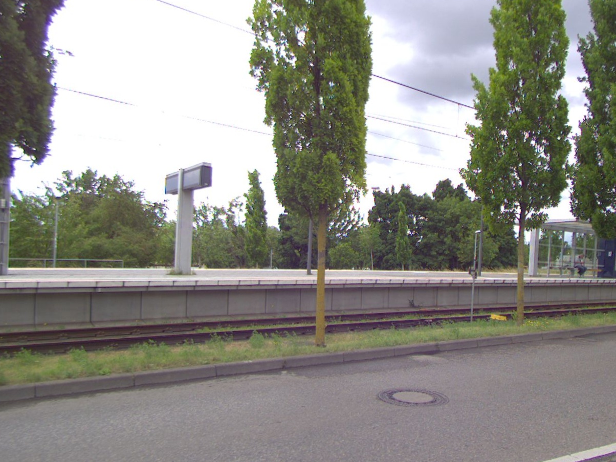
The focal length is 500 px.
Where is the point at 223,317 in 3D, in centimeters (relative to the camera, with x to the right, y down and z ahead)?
(-213, 212, 1277)

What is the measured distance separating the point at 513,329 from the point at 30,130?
874 cm

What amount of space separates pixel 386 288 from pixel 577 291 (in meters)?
12.5

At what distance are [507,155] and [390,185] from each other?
43187 mm

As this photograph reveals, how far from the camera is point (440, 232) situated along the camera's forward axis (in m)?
51.7

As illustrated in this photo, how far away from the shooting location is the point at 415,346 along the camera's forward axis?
27.0 ft

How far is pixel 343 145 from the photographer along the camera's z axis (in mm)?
8888

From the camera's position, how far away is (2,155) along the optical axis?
6189 mm

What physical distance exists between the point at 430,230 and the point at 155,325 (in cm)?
4241

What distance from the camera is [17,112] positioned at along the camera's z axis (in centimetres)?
644

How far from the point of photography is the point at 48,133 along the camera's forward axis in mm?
6792

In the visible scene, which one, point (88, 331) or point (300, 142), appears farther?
point (88, 331)

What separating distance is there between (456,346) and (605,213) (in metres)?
9.26

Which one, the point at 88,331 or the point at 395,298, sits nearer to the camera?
the point at 88,331

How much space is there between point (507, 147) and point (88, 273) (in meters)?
10.9

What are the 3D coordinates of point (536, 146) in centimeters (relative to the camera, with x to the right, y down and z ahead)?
(541, -191, 1188)

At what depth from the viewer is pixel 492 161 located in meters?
11.8

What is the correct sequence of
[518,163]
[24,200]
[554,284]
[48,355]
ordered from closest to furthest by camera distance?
[48,355] → [518,163] → [554,284] → [24,200]

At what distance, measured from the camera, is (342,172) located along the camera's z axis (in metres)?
9.20

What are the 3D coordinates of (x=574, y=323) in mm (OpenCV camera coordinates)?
(5941, 1981, 10942)

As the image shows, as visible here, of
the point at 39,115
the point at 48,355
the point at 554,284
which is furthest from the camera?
the point at 554,284

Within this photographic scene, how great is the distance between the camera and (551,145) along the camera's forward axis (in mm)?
11585
